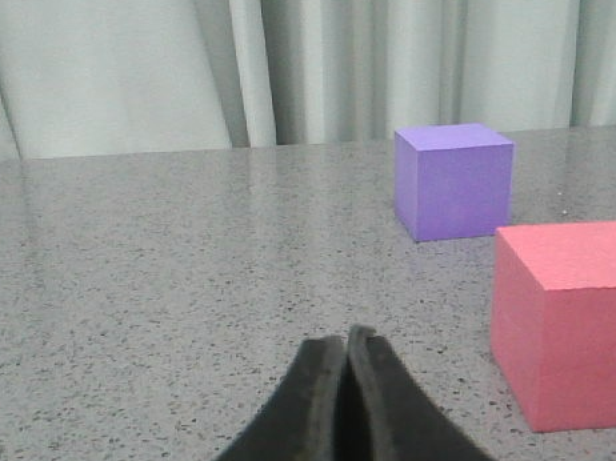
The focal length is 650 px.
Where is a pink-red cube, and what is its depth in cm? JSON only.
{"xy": [598, 323], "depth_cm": 22.6}
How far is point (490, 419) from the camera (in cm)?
24.9
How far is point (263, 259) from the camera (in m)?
0.393
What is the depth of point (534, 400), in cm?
24.1
